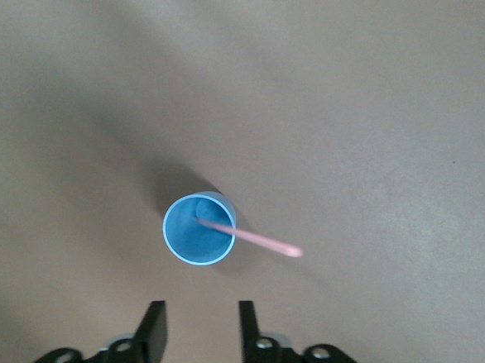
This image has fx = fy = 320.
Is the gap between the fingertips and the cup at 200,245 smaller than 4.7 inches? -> No.
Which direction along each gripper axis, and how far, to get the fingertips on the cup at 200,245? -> Left: 0.6 inches, down: 0.8 inches, forward: 8.6 inches.
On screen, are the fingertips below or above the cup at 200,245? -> Below.
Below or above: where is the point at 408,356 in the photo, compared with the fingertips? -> Below.
